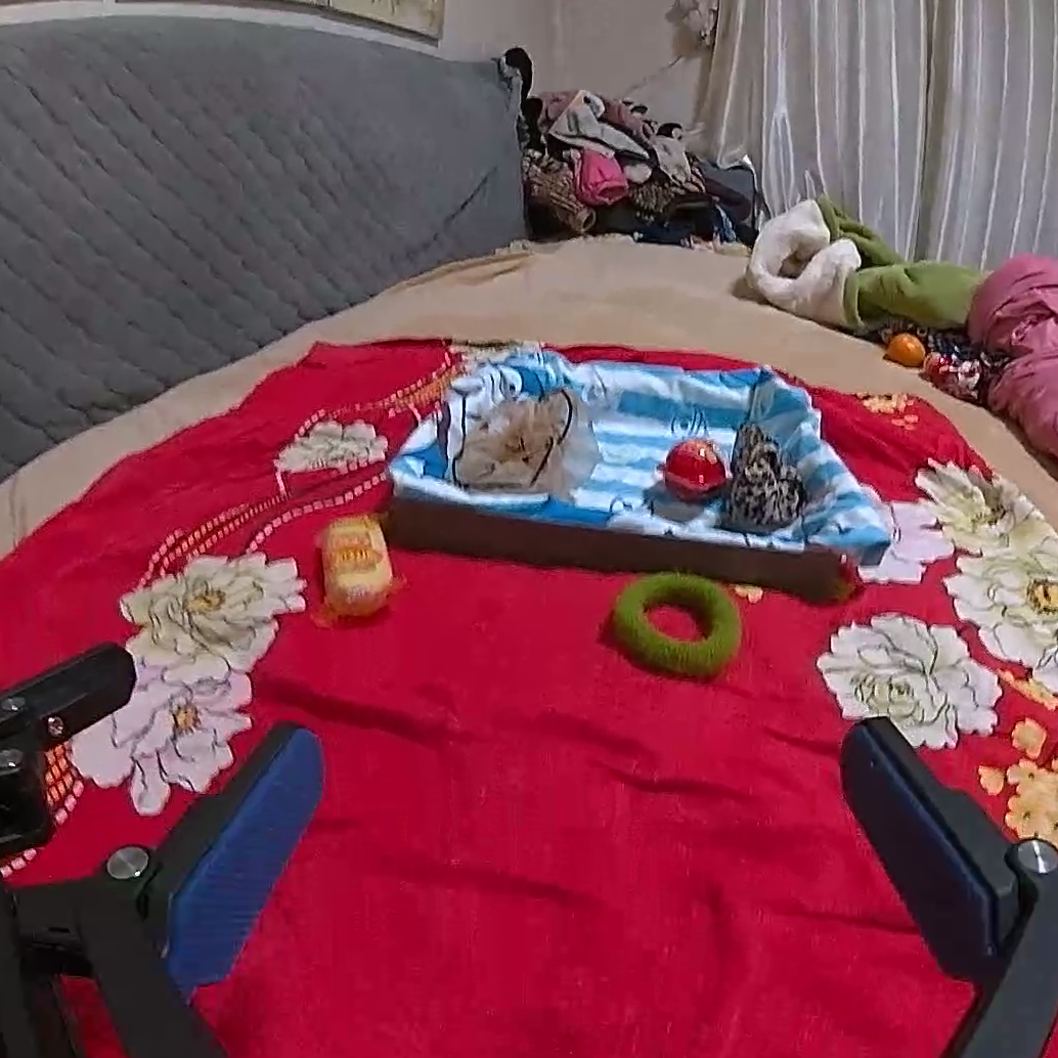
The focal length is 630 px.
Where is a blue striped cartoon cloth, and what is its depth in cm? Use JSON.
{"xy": [646, 407], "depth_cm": 57.7}
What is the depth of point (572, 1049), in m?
0.159
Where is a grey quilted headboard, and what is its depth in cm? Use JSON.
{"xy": [100, 236], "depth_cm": 54.0}
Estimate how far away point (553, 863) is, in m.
0.223
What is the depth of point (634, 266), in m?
1.365
